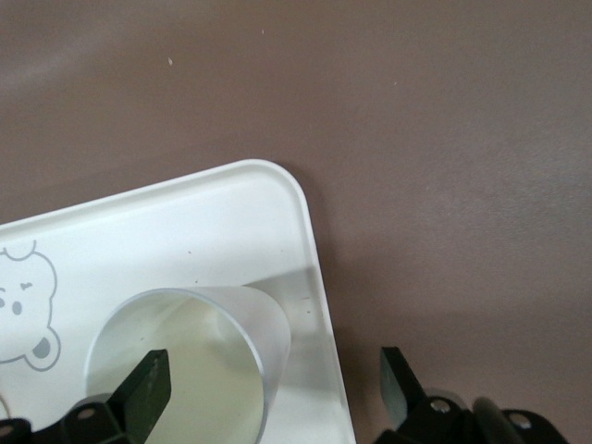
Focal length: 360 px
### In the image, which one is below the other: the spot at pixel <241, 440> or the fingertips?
the spot at pixel <241, 440>

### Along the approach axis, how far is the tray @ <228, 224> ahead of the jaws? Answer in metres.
0.056 metres

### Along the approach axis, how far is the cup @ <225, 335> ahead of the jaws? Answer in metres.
0.046 metres

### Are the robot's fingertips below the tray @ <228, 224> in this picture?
yes

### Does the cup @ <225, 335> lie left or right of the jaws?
left

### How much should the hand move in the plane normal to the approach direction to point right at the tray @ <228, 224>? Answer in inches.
1.2 inches left; 2.1 inches up

